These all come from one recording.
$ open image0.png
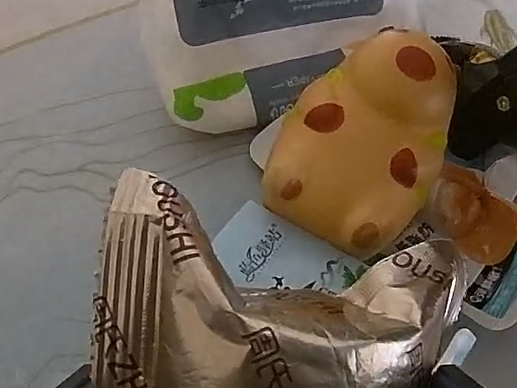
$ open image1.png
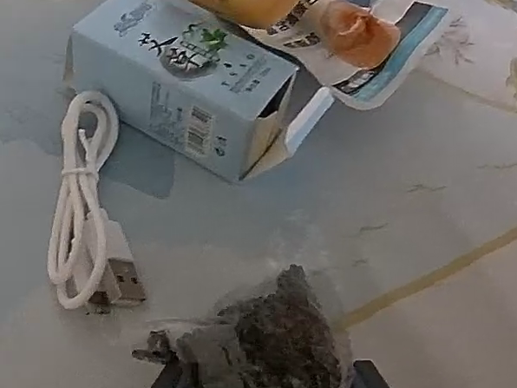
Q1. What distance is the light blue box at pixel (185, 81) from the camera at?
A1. 19.2 cm

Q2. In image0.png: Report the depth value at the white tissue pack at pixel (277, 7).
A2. 23.6 cm

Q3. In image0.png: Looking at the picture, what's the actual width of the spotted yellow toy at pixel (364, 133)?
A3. 4.8 cm

